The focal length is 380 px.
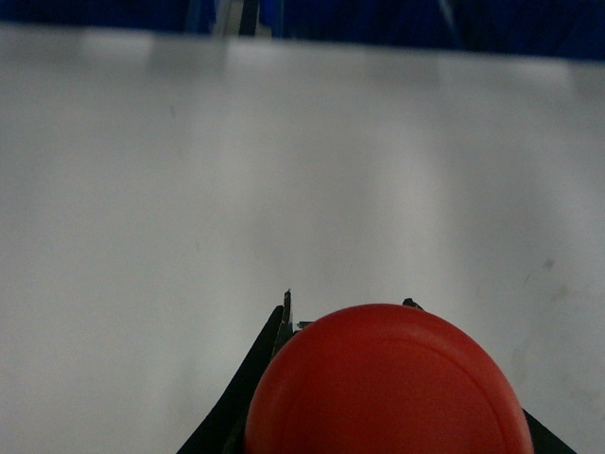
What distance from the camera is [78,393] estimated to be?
0.177m

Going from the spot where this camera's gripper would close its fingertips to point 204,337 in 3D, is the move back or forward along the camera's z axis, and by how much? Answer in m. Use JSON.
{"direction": "forward", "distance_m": 0.090}

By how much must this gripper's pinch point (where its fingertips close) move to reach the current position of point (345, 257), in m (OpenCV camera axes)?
(0.011, -0.010, 0.114)

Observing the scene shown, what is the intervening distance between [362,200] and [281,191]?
0.161 feet

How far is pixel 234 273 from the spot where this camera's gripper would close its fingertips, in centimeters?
11.5

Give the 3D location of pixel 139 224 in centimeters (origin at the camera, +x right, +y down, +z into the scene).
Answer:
(-9.5, -0.6, 21.1)

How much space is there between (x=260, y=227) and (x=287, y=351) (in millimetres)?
159

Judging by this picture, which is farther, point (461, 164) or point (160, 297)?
point (461, 164)

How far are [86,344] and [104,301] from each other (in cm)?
2.2

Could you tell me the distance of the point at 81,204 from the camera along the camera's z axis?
0.214m

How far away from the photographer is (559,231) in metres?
0.234

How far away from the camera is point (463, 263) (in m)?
0.220

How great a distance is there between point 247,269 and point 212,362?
5.1 centimetres

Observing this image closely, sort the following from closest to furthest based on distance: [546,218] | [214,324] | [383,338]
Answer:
[383,338] → [214,324] → [546,218]

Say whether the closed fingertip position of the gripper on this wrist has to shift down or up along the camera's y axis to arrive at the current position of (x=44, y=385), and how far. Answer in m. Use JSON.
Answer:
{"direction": "down", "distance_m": 0.048}

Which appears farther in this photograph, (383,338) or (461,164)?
(461,164)

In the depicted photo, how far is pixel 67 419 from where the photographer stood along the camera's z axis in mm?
173

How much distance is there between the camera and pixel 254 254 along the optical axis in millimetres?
209

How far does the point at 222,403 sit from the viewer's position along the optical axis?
2.52 inches

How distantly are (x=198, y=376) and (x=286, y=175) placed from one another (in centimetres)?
12.2

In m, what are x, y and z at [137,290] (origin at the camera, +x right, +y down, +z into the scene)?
(-0.089, 0.029, 0.196)

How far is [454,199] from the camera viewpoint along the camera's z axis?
23.6cm

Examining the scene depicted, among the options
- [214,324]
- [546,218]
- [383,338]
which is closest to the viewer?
[383,338]

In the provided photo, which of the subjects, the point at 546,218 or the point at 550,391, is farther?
the point at 546,218

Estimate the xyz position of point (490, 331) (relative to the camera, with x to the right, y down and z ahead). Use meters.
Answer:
(0.098, 0.053, 0.207)

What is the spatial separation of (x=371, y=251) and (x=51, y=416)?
0.175 meters

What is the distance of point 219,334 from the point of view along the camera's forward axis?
0.191 metres
